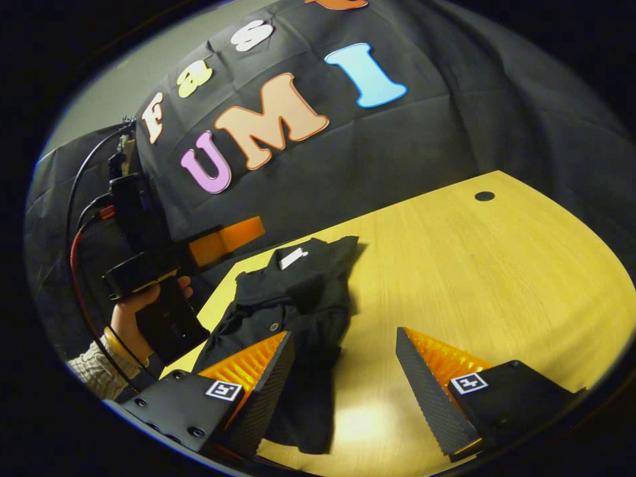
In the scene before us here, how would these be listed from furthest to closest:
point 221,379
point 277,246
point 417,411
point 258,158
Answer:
point 277,246, point 258,158, point 417,411, point 221,379

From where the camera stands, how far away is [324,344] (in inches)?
11.05

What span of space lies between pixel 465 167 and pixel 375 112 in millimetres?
328

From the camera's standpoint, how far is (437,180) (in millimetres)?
578

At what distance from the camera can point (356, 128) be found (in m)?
0.586

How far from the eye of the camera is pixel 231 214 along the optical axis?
2.980 ft

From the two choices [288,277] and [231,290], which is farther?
[231,290]

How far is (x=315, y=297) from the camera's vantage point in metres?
0.367

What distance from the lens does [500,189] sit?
39.9cm

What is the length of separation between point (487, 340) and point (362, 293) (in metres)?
0.230

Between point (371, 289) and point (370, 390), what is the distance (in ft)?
0.655

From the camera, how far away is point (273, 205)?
82.6cm

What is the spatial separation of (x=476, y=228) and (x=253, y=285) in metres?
0.521

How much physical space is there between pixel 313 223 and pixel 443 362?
75.9cm

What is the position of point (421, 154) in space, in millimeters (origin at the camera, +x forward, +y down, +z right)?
(555, -292, 299)

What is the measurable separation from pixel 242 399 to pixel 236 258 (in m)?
1.087

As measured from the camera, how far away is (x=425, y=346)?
0.335 ft

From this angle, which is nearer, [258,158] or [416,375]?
[416,375]

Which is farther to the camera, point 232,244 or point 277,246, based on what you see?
point 277,246

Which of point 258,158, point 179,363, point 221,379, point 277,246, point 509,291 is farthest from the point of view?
point 277,246

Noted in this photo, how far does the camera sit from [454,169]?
53.9 cm

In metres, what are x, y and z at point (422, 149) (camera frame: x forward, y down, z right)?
(0.545, -0.309, 0.299)

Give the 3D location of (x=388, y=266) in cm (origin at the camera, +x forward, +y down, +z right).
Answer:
(38.9, 5.8, 13.2)
